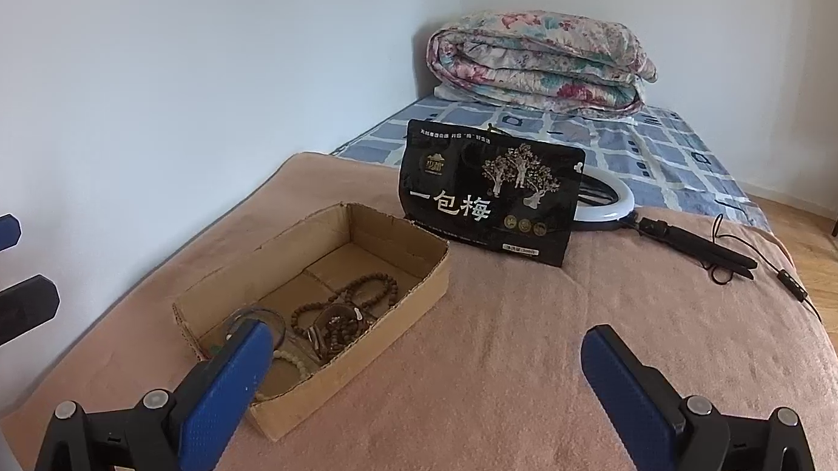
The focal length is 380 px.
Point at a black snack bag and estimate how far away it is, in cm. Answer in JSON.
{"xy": [499, 192], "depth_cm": 46.3}
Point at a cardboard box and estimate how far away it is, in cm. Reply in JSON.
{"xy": [337, 244], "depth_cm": 47.6}
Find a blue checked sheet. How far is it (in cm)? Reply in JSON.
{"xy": [668, 167], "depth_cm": 76.3}
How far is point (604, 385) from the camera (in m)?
0.09
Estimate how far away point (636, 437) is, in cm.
6.8
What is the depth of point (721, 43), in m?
1.10
